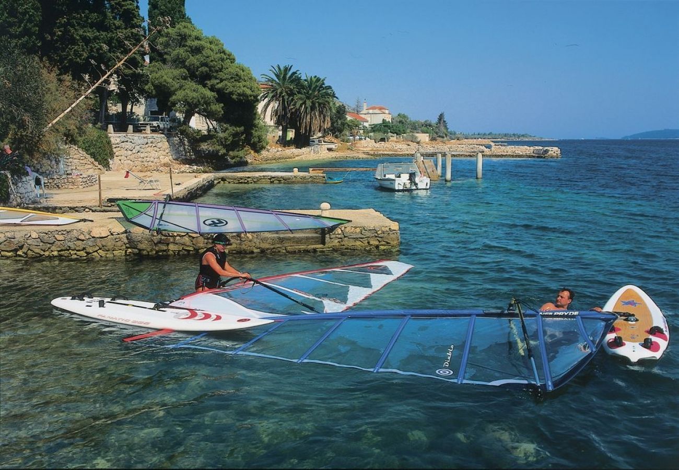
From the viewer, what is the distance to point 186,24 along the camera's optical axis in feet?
156

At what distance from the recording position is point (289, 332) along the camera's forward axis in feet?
31.6

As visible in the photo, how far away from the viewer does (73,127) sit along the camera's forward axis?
82.0 ft

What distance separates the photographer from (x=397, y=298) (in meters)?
13.0

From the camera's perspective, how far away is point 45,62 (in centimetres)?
2870

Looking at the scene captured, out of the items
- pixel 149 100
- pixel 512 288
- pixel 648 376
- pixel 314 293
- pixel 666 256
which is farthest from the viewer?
pixel 149 100

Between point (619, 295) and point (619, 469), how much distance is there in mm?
5424

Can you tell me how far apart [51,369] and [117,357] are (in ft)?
3.53

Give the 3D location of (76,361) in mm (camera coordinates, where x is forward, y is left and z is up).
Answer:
(9250, 4792, -2308)

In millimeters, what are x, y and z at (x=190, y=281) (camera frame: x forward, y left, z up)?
(14953, 4377, -1377)

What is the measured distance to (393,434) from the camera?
717 centimetres

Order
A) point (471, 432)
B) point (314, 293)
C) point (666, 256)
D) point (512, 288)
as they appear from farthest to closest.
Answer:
point (666, 256), point (512, 288), point (314, 293), point (471, 432)

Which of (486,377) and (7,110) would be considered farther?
(7,110)

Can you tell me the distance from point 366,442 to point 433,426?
1.06 m

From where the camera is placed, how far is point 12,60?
66.2ft

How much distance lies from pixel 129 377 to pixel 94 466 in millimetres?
2423

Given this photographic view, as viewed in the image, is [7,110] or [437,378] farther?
[7,110]

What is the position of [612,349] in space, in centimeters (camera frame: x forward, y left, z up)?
(948, -510, -214)

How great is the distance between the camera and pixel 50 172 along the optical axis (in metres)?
27.2

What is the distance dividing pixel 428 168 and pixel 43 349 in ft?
137

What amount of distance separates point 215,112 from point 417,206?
23.8 metres

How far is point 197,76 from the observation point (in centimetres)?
4725

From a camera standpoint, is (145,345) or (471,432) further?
(145,345)
